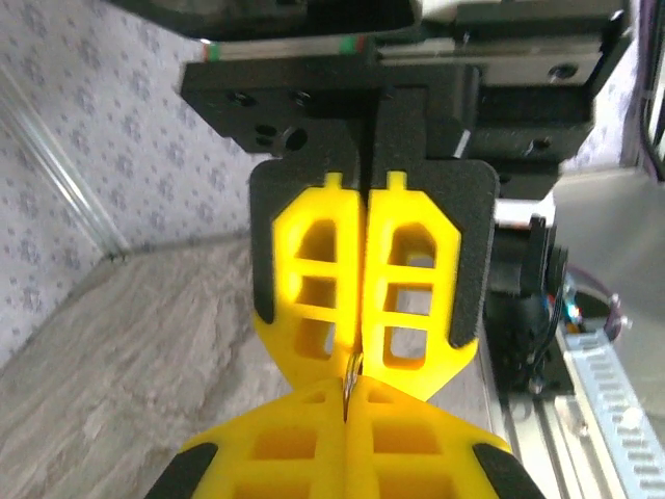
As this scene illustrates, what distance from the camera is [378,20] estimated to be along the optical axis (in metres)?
0.10

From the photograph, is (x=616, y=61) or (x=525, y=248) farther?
(x=525, y=248)

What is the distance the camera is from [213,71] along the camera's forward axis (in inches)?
3.80

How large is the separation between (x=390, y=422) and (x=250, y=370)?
18.50 inches

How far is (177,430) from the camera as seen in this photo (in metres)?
0.47

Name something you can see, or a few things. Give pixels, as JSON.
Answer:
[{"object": "keyring", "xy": [353, 371]}]

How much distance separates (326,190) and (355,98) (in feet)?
0.07

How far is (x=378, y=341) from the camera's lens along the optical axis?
0.09 m

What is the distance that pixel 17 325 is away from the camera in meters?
0.69

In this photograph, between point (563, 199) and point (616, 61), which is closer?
point (616, 61)

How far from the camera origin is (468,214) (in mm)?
85

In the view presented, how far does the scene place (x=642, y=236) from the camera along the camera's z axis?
1.700ft

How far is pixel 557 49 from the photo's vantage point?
0.09 metres

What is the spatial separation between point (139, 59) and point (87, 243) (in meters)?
0.41

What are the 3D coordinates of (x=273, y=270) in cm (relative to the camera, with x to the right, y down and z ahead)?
(-1.5, 0.5, 9.7)

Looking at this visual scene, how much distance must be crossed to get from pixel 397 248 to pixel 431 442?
0.04 meters

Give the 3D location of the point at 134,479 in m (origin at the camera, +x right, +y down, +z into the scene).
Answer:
(-0.216, 0.245, 0.430)
